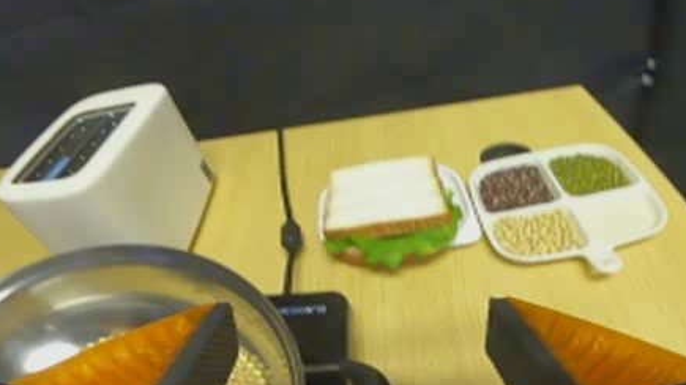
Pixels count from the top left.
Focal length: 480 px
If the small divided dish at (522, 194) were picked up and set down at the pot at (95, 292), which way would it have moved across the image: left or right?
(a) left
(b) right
a
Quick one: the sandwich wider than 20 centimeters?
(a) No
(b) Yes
a
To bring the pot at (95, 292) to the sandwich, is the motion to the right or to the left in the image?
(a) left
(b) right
b
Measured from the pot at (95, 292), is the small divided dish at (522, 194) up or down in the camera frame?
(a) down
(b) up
b
